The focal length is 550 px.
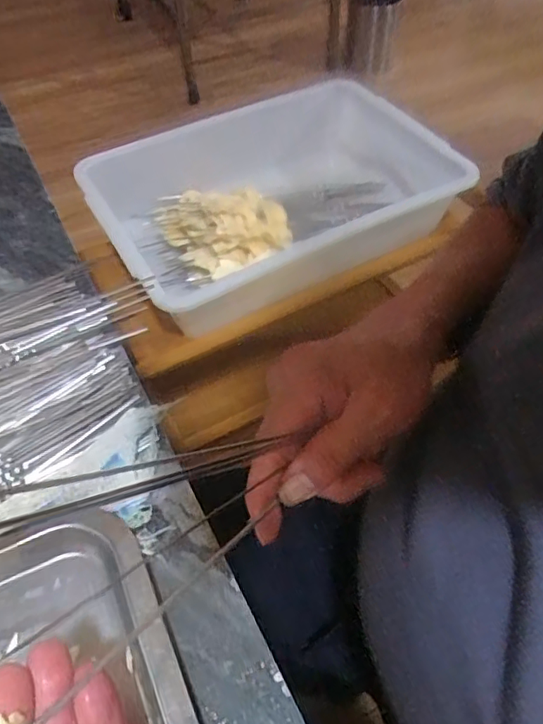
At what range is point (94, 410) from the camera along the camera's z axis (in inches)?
14.35

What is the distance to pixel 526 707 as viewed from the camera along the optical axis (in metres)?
0.230

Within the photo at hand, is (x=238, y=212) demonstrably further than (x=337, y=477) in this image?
Yes

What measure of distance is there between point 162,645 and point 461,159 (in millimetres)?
590

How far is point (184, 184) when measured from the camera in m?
0.726

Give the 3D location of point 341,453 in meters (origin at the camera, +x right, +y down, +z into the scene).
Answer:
(0.037, 0.048, 0.291)

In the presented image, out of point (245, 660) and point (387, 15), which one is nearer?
point (245, 660)

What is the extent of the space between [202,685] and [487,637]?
0.454 ft

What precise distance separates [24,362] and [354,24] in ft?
6.511

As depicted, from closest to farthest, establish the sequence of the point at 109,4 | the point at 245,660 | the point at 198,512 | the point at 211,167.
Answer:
1. the point at 245,660
2. the point at 198,512
3. the point at 211,167
4. the point at 109,4

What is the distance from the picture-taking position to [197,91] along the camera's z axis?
6.519 ft

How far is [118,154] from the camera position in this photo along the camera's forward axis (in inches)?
26.34

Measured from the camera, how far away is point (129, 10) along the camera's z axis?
2309mm

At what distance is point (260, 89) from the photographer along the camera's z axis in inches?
81.56

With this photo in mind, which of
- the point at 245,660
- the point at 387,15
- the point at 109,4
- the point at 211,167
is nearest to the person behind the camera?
the point at 245,660

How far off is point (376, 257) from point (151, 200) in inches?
11.81

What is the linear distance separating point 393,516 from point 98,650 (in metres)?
0.171

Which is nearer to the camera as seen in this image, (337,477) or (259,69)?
(337,477)

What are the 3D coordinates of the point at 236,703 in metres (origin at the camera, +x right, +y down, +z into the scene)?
(-0.017, 0.166, 0.268)

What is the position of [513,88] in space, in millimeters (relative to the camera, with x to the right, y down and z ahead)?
(878, -996, 2004)

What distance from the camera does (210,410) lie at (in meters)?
0.756

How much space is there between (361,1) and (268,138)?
1505mm

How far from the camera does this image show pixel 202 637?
0.286m
